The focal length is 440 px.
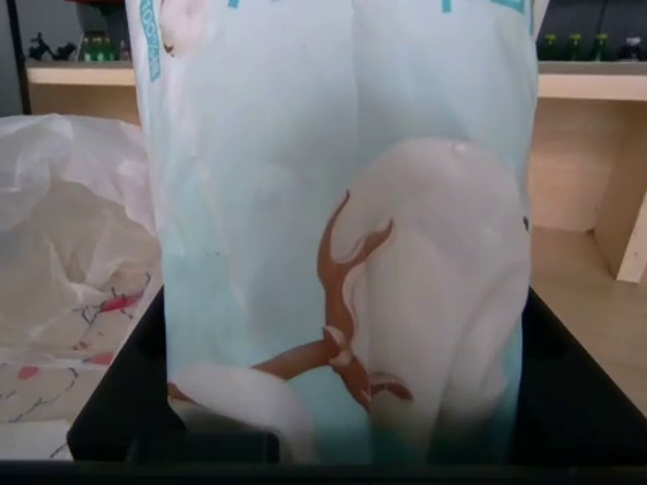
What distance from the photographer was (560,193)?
492mm

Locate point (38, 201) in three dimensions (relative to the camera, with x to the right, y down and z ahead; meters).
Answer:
(-0.241, -0.035, 0.362)

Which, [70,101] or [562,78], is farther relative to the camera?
[70,101]

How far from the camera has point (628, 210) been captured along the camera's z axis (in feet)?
1.345

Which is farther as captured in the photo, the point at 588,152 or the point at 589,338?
the point at 588,152

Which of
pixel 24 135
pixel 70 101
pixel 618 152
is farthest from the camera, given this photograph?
pixel 70 101

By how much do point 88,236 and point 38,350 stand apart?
11.7 centimetres

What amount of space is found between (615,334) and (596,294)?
55 millimetres

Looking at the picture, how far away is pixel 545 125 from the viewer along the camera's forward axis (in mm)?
466

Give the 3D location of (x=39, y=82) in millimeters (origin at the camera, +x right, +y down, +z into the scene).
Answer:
(-376, -212, 565)

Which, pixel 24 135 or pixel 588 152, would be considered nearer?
pixel 24 135

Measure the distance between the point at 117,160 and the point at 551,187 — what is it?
44.1 centimetres

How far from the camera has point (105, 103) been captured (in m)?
0.646

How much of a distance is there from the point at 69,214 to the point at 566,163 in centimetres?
49.6

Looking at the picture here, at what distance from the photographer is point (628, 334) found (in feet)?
1.173

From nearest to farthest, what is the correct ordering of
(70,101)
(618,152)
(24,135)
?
1. (24,135)
2. (618,152)
3. (70,101)

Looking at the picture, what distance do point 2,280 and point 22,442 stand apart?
0.573 ft

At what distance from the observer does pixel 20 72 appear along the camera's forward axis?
54.8 cm

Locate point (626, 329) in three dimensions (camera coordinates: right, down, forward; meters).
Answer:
(0.243, 0.070, 0.364)

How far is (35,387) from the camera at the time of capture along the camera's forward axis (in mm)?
294

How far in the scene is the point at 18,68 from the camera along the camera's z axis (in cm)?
54.4

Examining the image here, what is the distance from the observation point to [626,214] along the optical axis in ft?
1.363

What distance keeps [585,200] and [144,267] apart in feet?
1.518
